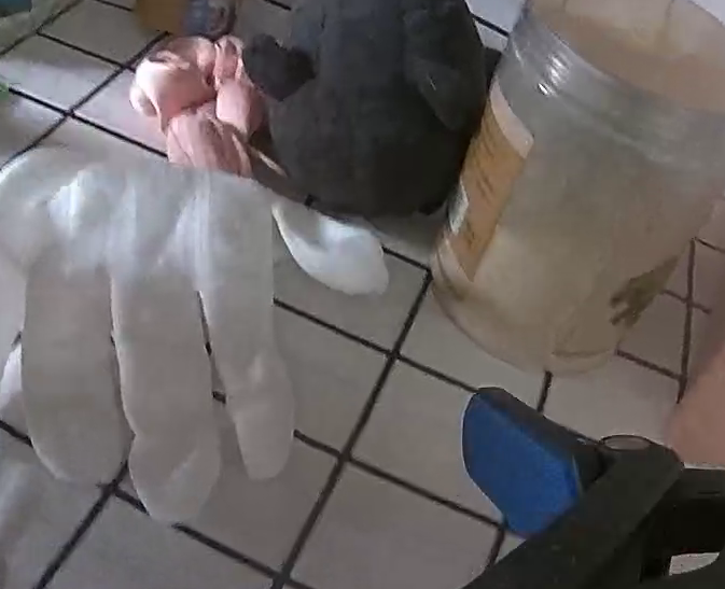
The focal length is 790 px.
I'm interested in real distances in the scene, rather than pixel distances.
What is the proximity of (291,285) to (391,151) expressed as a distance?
0.05 metres

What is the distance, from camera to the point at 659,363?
25.9cm

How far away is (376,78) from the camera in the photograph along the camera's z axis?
0.753ft

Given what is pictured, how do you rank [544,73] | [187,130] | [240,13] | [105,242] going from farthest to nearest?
1. [240,13]
2. [187,130]
3. [105,242]
4. [544,73]

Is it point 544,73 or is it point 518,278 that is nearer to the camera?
point 544,73

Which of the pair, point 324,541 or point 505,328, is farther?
point 505,328

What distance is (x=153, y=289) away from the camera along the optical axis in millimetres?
215

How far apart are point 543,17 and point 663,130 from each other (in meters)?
0.04

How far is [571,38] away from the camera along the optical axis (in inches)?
7.21

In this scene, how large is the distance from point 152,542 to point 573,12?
0.547ft

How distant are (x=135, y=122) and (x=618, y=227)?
17.4 cm

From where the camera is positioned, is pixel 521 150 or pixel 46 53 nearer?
pixel 521 150

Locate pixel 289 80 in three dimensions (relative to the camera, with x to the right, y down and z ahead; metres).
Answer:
(-0.021, -0.064, 0.236)

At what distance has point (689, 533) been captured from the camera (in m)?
0.09

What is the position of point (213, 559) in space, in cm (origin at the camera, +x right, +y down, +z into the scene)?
(-3.4, 6.4, 18.4)

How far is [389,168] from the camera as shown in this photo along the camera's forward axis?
0.23m

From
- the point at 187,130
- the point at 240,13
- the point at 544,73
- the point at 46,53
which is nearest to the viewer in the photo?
the point at 544,73

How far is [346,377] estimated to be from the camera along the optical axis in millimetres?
228

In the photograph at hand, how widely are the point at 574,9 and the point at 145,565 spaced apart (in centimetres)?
17.3

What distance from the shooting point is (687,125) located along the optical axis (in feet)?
0.58

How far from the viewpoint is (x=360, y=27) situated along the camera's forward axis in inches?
9.17

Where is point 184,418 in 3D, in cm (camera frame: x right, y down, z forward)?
(-4.5, 3.3, 20.4)

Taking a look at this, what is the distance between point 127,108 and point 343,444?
0.500 feet
